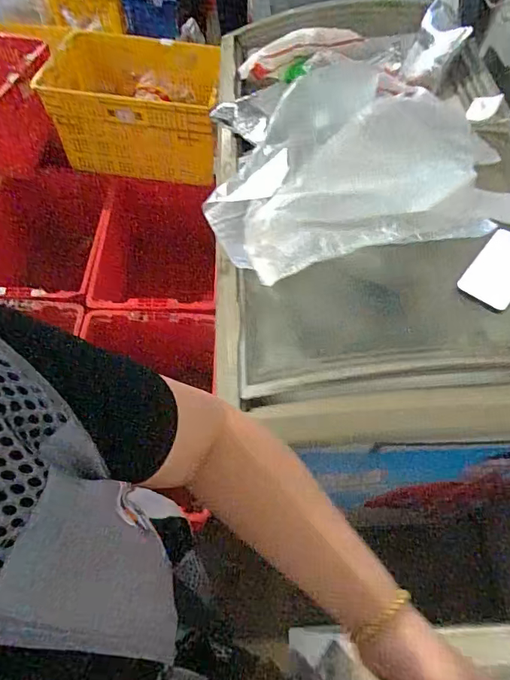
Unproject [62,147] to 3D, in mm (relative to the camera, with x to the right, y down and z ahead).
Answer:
(-688, -688, 1619)

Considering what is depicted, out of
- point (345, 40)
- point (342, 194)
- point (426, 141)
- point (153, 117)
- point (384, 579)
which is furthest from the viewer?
point (153, 117)

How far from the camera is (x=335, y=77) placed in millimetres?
906

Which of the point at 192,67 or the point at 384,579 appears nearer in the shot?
the point at 384,579

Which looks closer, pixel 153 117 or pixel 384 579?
pixel 384 579

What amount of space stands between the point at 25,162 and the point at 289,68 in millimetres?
946

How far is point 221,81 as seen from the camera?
1480 millimetres

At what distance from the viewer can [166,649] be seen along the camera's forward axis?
0.28 metres

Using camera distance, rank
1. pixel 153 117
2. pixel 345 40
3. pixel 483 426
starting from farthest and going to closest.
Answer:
pixel 153 117, pixel 345 40, pixel 483 426

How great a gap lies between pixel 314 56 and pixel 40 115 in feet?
3.32

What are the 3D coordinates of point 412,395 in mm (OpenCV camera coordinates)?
(216, 76, 619)

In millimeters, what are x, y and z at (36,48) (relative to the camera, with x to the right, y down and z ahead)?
(-724, -966, 1500)

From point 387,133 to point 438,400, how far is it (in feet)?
1.90

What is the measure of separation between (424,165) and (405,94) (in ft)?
0.81

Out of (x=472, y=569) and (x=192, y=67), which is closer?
(x=472, y=569)

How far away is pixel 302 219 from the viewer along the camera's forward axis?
2.574 feet

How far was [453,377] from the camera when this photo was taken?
63.0cm

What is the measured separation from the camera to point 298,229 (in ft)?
2.56

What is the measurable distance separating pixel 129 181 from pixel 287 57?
0.70m

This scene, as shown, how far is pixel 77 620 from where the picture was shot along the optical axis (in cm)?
23.0

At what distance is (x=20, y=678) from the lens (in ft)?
0.66

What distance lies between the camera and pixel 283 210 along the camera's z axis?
2.603 ft

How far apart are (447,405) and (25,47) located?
1770 mm
